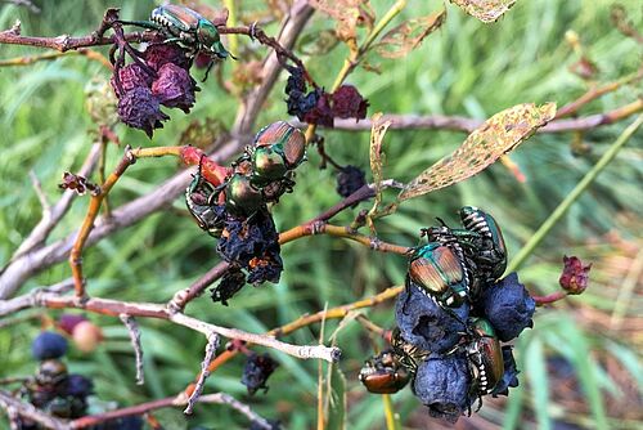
**camera to the dried blueberry at (428, 321) distance pls
Use centimetres. Digits only.**
18.0

**The japanese beetle at (185, 31) to the twig at (203, 372), how far? Use centimetres. Digits only.**
5.1

**What depth would a depth sensor at the camera report for the surface at (148, 30)? Use centimetres. Digits only.**
18.5

**Give me the depth of the twig at (203, 372). Use centimetres. Digits only.**
18.2

**is the japanese beetle at (185, 31) closer than 32 cm to the camera
(yes/no)**
yes

**Could you estimate how far the green leaf at (482, 148) is from the camera? Use centimetres. Digits only.**
19.1

**From the camera, how far is the berry cluster at (455, 319)? Use centimetres. Digits only.**
18.0

**In this image, is the surface at (238, 188) over 30 cm away from the camera? (yes/no)**
no

